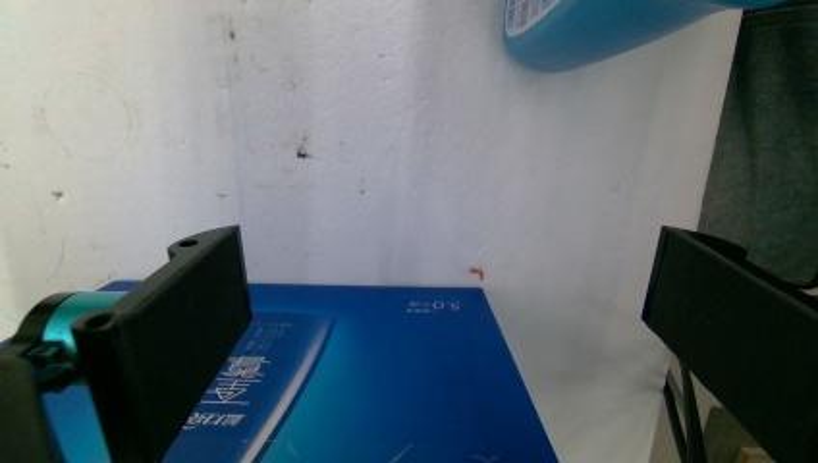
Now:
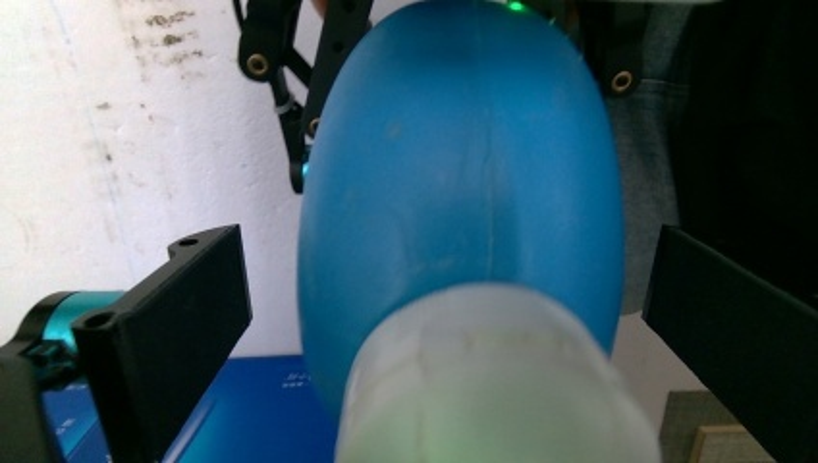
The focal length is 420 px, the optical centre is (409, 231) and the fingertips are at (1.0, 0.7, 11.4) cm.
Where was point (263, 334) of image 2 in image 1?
[373, 261]
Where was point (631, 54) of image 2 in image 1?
out of view
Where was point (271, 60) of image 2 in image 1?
out of view
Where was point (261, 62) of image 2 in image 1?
out of view
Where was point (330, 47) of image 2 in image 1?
out of view
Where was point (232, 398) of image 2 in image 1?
[351, 323]
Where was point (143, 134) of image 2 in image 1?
[274, 9]
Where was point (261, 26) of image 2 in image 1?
out of view
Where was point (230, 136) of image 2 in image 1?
[371, 18]
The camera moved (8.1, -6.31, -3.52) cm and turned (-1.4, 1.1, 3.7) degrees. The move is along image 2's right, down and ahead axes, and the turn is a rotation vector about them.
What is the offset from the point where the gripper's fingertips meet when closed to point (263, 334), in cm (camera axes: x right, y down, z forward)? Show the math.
Same point in image 1: (373, 261)
Lens distortion: small
Corrected for the turn = (373, 261) rotated by (1.4, -1.1, -3.7) degrees = (367, 253)
Disparity in x = 367 - 263 = 104 px
Pixels from centre = 367 - 409 = -42 px
Depth = (focal length * move right - pixels from centre * move ahead) / disparity = (420 * 8.1 - (-42) * (-3.52)) / 104 = (3402 - 147.84) / 104 = 3254.16 / 104 = 31.3 cm
Right of the camera = (x - centre x) * depth / focal length = (263 - 409) * 31.3 / 420 = -10.9 cm
Down from the camera = (y - centre y) * depth / focal length = (334 - 231) * 31.3 / 420 = 7.7 cm
Offset = (right, down, depth) - fingertips = (-10.9, 7.7, 31.3) - (1.0, 0.7, 11.4) = (-11.9, 7.0, 19.9) cm
If I closed now, would that point be between the fingertips? no
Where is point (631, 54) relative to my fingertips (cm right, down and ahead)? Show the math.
Same point in image 1: out of view, so can't triangulate
Depth ≈ 11.9 cm
Right of the camera = (x - centre x) * depth / focal length = (631 - 409) * 11.9 / 420 = 6.3 cm
Down from the camera = (y - centre y) * depth / focal length = (54 - 231) * 11.9 / 420 = -5.0 cm
Offset = (right, down, depth) - fingertips = (6.3, -5.0, 11.9) - (1.0, 0.7, 11.4) = (5.3, -5.7, 0.5) cm
If I closed now, would that point be between the fingertips? no
